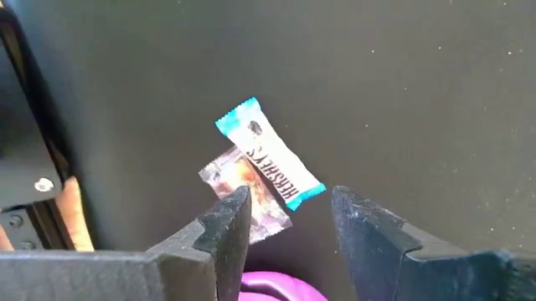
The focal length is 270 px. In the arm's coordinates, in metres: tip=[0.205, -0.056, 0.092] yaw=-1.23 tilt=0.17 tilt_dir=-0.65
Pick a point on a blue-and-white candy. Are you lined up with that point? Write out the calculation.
Blue-and-white candy: at (270, 164)
Spot straight below the gripper: (265, 146)
Offset right in the picture ≈ 0.004 m
Offset up in the picture ≈ -0.014 m
Picture right, in the arm's axes = (cos(yaw), sin(yaw)) = (cos(-1.23), sin(-1.23)) = (0.334, -0.942)
Picture up, in the arm's axes = (-sin(yaw), cos(yaw)) = (0.942, 0.334)
Move = offset right × picture right + offset up × picture up = 0.004 × (0.334, -0.942) + (-0.014) × (0.942, 0.334) = (-0.012, -0.008) m
Goal = tip + move = (0.205, -0.056) + (-0.012, -0.008) = (0.193, -0.064) m
Length of the move = √((-0.012)² + (-0.008)²) = 0.014 m
Lined up (within 0.02 m)? 0.014 < 0.02, so yes
